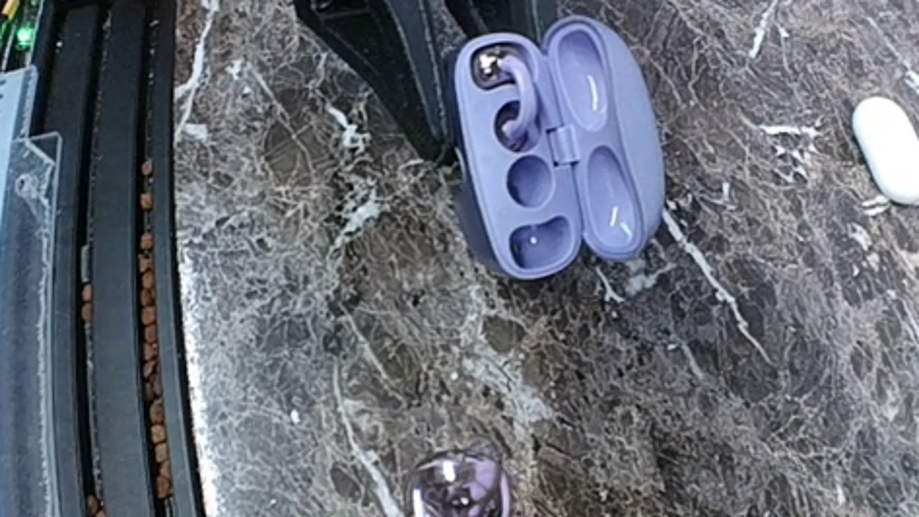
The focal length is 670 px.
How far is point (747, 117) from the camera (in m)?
0.34
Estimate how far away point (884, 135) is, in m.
0.32
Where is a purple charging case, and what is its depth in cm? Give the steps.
Location: (583, 179)
Endpoints: (531, 42), (576, 257)
Size in the image = sqrt((576 - 531)^2 + (257 - 42)^2) = 220 px
True size: about 5.7 cm
Distance from the camera = focal length * true size / size in the image = 670 * 5.7 / 220 = 17.4 cm
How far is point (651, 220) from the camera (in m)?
0.15
